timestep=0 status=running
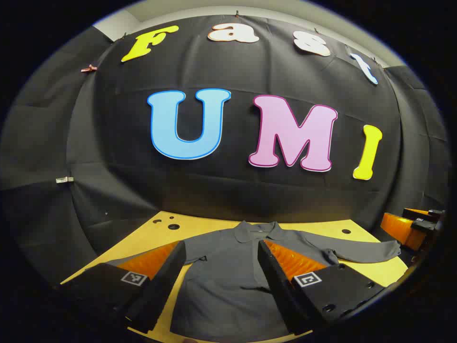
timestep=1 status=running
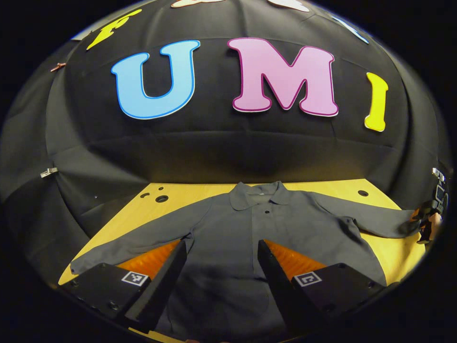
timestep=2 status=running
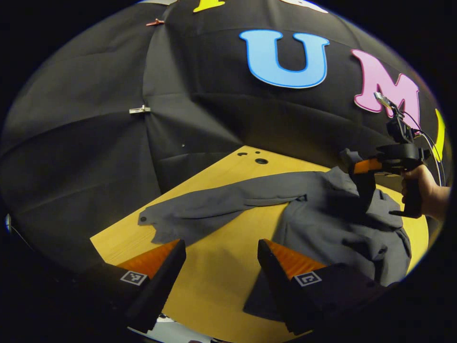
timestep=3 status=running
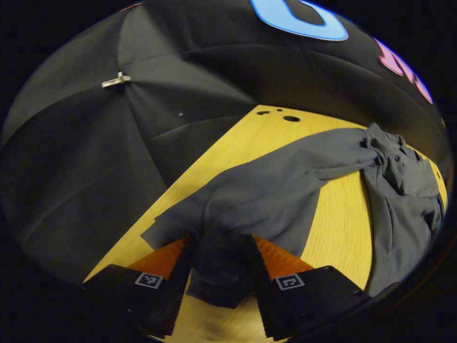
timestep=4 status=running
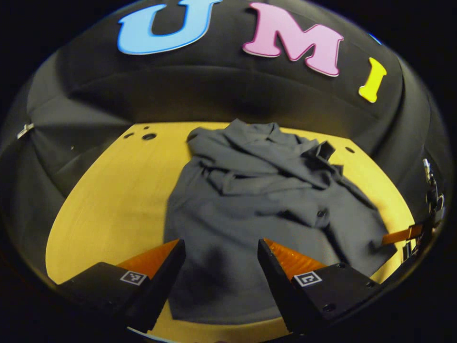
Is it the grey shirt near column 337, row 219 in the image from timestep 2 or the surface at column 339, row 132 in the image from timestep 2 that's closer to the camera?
grey shirt near column 337, row 219 in the image from timestep 2
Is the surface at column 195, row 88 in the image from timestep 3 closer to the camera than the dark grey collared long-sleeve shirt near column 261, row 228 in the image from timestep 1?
No.
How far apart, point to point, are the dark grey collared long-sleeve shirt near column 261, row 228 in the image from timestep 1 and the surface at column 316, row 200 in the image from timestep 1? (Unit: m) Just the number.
0.219
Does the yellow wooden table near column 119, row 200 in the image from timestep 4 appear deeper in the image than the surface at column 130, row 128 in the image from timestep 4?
No.
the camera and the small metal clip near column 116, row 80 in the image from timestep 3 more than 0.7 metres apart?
No.
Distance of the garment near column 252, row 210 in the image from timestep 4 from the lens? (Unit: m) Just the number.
0.238
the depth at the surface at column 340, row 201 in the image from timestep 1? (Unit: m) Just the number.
0.387
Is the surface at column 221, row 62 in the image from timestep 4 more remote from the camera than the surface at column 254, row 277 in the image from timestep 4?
Yes.
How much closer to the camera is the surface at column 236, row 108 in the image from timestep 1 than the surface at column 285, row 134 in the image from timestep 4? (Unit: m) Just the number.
0.069
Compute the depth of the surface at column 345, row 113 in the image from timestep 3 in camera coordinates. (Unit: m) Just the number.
0.396
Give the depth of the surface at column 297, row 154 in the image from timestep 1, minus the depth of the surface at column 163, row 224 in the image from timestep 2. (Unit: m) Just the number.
0.217
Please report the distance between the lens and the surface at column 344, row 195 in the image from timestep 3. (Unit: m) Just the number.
0.169
